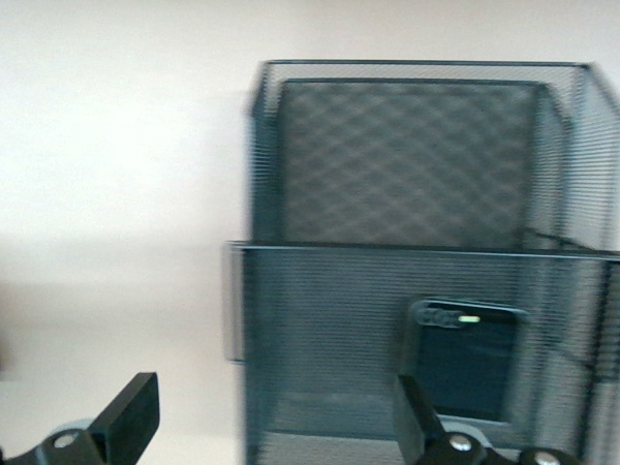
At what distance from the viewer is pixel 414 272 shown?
262 mm

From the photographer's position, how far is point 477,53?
367 mm

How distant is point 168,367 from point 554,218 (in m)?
0.406

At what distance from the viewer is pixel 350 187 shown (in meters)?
0.392

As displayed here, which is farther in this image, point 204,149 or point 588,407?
point 204,149

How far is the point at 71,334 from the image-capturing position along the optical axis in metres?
0.437

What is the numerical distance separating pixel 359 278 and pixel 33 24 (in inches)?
16.04

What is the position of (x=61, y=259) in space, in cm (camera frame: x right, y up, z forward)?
(-26.9, -3.0, 42.6)

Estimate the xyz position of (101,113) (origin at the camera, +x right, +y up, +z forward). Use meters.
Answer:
(-0.210, 0.121, 0.401)

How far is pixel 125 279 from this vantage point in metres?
0.423

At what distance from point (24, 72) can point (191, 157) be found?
191 mm

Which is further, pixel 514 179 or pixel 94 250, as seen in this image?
pixel 94 250

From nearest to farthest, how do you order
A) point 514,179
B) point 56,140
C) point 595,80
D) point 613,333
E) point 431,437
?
point 431,437, point 613,333, point 595,80, point 514,179, point 56,140

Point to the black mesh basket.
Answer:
[406,156]

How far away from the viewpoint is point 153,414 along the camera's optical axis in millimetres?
143

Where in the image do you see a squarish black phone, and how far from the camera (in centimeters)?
(463, 357), 26.5 centimeters

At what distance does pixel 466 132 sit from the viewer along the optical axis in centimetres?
37.6

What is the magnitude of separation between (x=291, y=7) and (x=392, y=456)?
413mm

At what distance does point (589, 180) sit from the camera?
28.6 centimetres
